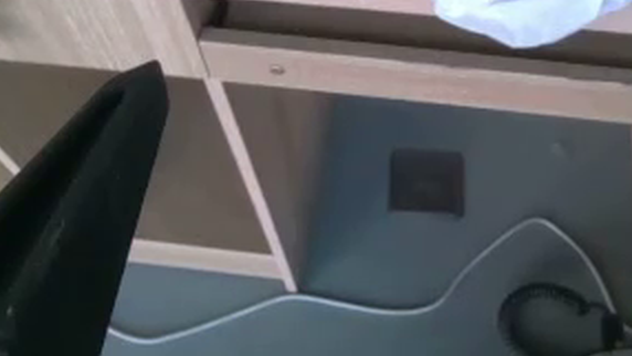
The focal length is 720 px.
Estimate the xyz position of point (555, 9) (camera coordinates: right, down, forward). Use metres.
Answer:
(0.126, -0.088, 0.369)

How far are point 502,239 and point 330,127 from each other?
32.5 centimetres

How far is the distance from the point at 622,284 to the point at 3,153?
827 mm

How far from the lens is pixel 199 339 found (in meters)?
1.075

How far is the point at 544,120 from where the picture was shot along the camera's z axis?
3.845 feet

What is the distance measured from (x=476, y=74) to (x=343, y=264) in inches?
24.12

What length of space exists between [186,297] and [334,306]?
218mm

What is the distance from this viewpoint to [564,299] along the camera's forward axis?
1028 millimetres

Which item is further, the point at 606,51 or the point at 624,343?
the point at 624,343

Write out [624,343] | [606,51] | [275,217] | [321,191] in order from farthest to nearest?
1. [321,191]
2. [624,343]
3. [275,217]
4. [606,51]

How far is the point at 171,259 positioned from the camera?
1080mm

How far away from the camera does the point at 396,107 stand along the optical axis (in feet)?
3.952

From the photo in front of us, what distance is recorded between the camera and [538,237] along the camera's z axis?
3.543 ft

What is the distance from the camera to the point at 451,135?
3.833 feet

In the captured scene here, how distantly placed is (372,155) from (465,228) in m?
0.188

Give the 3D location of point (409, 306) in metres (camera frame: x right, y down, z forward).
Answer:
(0.136, 0.184, 1.056)

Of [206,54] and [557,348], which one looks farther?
[557,348]

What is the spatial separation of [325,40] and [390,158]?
0.639m

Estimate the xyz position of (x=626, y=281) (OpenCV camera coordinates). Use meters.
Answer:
(0.449, 0.151, 1.035)

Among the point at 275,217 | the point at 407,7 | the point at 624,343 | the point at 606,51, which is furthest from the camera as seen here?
the point at 624,343

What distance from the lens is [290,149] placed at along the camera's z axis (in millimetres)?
909

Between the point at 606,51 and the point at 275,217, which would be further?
the point at 275,217

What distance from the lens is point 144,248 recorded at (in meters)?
1.037
